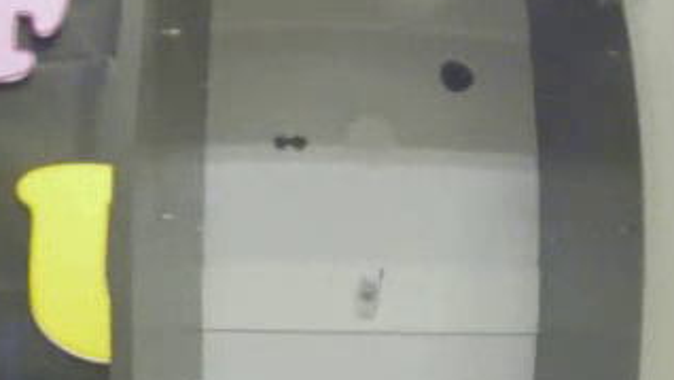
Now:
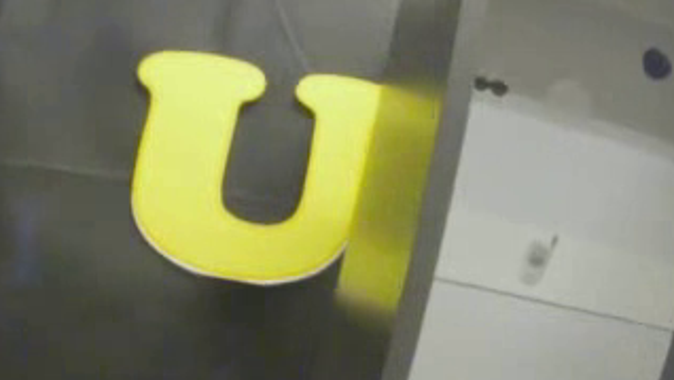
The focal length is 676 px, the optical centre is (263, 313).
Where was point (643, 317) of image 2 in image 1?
[501, 327]
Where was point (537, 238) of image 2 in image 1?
[363, 274]
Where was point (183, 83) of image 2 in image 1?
[54, 194]
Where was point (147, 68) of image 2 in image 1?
[24, 186]
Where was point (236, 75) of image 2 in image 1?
[97, 178]
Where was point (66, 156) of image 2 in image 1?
out of view
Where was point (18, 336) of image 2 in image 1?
out of view
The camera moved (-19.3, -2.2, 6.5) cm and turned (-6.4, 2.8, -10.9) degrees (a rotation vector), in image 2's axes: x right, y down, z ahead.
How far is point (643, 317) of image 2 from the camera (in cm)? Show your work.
Match in image 1: (501, 327)
Lens distortion: too large to triangulate
Depth by eye ~ 64.0 cm
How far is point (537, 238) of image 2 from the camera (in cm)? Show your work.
Match in image 1: (363, 274)
Lens distortion: too large to triangulate
Depth by eye ~ 63.5 cm
